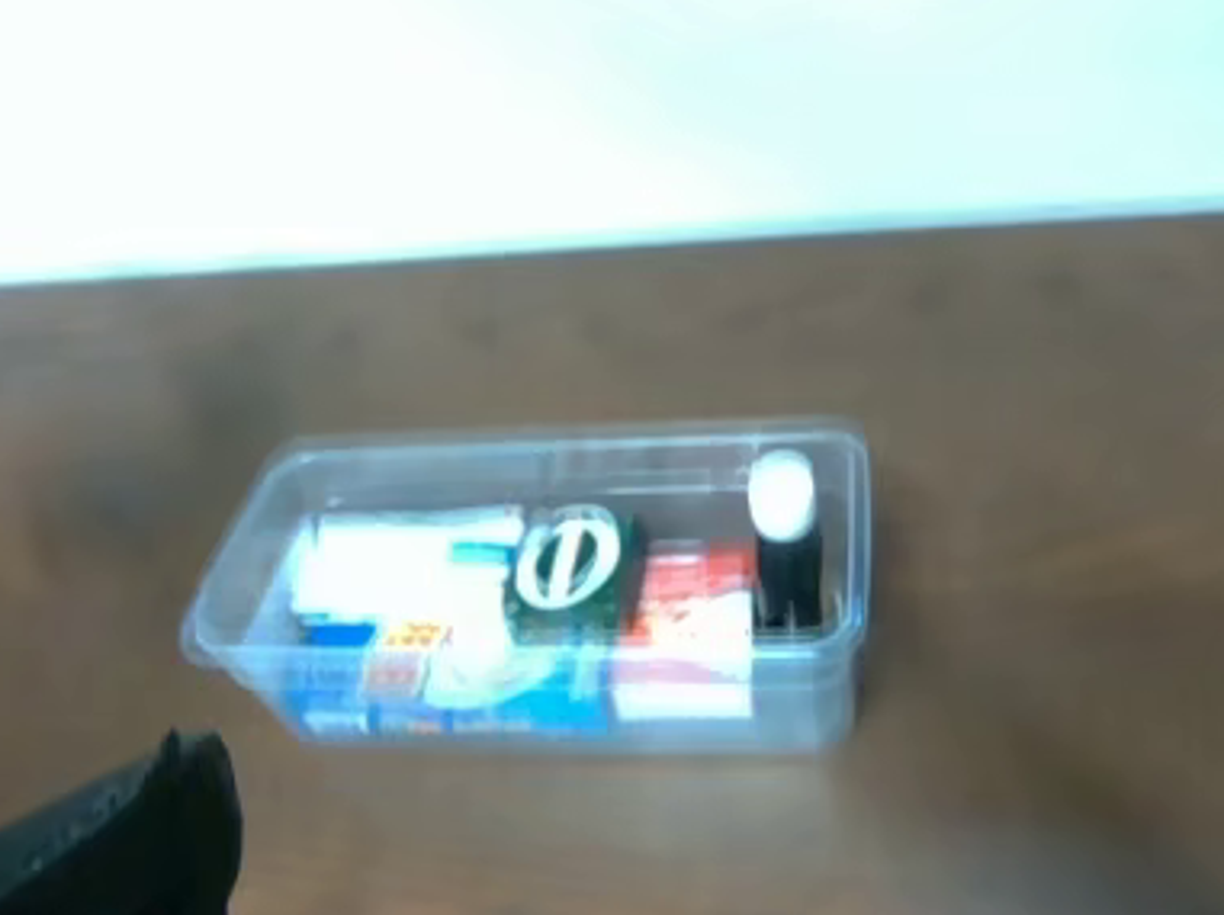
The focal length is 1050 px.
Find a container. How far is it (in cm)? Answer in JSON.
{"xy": [602, 688], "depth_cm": 47.0}
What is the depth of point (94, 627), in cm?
63.3
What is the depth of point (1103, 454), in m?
0.612
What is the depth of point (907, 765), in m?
0.493
